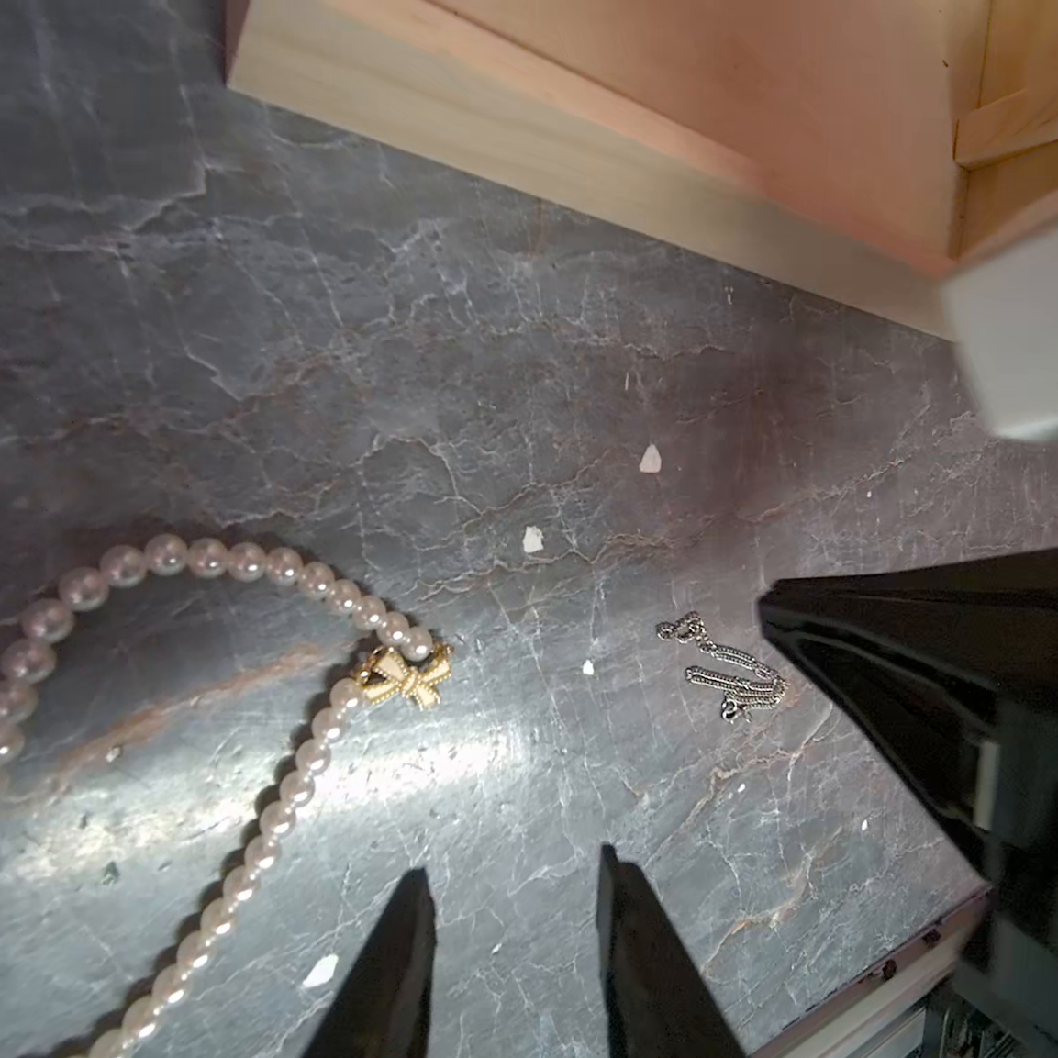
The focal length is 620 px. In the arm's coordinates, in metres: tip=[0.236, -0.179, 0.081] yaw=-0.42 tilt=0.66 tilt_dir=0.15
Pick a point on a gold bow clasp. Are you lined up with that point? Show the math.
Gold bow clasp: at (391, 678)
Where the gripper would land if it went straight down: (368, 731)
Offset right in the picture: about 0.004 m
Offset up in the picture: about 0.014 m
Picture right, in the arm's axes = (cos(yaw), sin(yaw)) = (cos(-0.42), sin(-0.42)) = (0.913, -0.408)
Picture up, in the arm's axes = (-sin(yaw), cos(yaw)) = (0.408, 0.913)
Move = offset right * picture right + offset up * picture up = 0.004 * (0.913, -0.408) + 0.014 * (0.408, 0.913) = (0.009, 0.011) m
New position = tip + move = (0.236, -0.179) + (0.009, 0.011) = (0.245, -0.168) m
Distance to move = sqrt(0.009^2 + 0.011^2) = 0.014 m
Lined up (within 0.02 m)? 0.014 < 0.02, so yes
